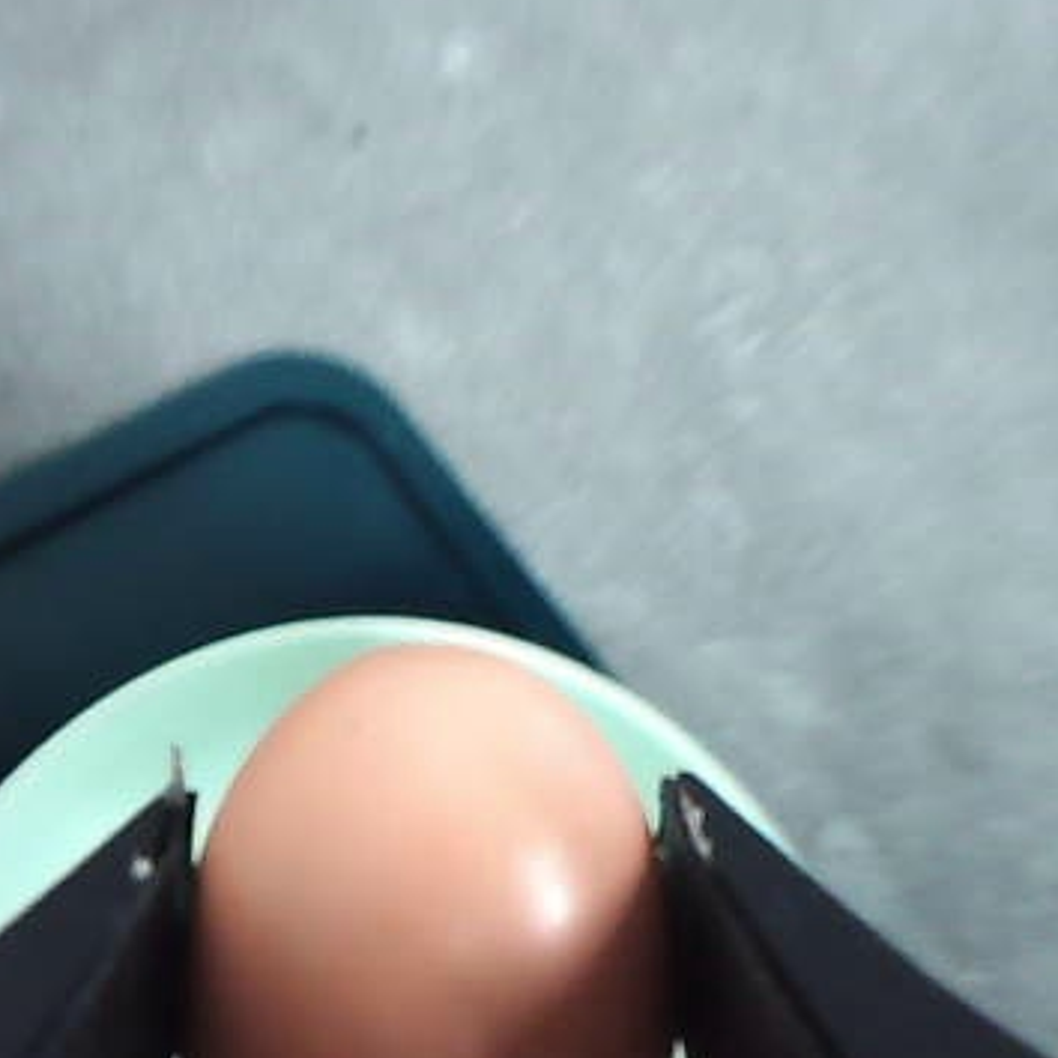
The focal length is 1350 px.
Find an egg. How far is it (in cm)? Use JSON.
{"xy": [431, 993], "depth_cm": 9.8}
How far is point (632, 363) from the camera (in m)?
0.32
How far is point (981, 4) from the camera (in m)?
0.41
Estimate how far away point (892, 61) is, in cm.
38.6
